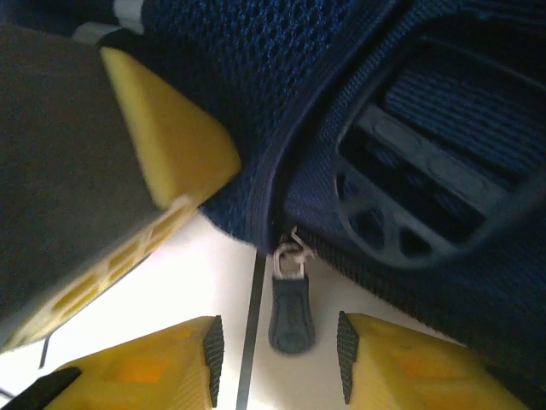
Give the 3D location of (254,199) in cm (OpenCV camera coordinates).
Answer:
(-0.5, -0.2, 8.5)

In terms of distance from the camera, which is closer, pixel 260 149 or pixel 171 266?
pixel 260 149

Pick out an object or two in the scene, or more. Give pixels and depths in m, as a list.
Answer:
- plastic buckle (426, 188): 0.056 m

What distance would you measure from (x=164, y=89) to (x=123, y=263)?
0.039 meters

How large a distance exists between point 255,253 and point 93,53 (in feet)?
0.239

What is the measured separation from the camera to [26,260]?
0.048m

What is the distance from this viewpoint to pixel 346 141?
0.062m

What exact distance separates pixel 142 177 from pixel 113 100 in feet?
0.053

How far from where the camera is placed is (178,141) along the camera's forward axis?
0.070 m

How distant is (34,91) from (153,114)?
0.063 feet

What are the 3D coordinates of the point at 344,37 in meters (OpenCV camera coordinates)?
(0.014, -0.034, 0.066)

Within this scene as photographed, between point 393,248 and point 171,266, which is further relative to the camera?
point 171,266

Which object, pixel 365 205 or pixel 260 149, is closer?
pixel 365 205

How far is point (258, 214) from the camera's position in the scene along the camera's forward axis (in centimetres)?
8.4

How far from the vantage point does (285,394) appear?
0.102m

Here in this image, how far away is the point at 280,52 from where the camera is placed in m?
0.077

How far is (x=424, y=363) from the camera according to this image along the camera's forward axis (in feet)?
0.230

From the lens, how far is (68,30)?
0.341ft
